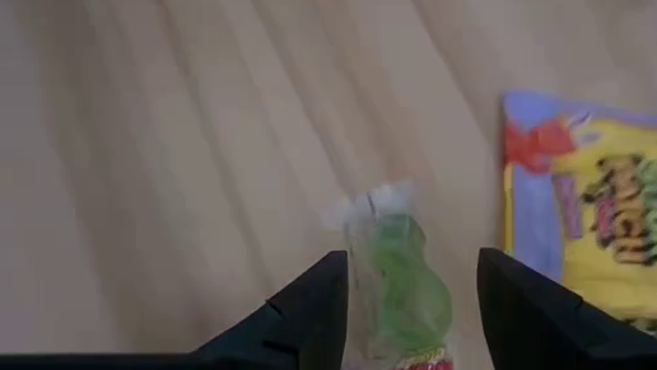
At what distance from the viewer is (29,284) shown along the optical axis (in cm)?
14.4

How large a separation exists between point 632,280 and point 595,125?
58mm

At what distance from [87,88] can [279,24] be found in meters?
0.07

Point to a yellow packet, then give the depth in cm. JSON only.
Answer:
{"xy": [628, 237], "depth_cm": 13.1}

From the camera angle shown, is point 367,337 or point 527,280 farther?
point 367,337

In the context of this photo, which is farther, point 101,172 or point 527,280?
point 101,172

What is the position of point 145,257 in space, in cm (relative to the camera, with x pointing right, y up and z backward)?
(-6.1, -2.5, -14.5)

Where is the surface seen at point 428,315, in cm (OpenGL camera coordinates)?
(3.4, -4.5, -13.8)

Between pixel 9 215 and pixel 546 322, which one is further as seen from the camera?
pixel 9 215

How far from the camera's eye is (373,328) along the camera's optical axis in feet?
0.45

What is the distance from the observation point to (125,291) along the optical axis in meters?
0.14

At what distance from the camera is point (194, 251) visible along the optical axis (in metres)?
0.14

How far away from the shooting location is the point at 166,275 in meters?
0.14

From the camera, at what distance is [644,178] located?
0.14 metres

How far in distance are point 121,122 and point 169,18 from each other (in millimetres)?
44

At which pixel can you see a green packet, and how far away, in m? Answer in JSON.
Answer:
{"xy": [399, 276], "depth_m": 0.140}

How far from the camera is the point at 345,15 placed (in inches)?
6.41

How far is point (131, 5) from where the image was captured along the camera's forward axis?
0.17 metres

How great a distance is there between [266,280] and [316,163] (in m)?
0.04
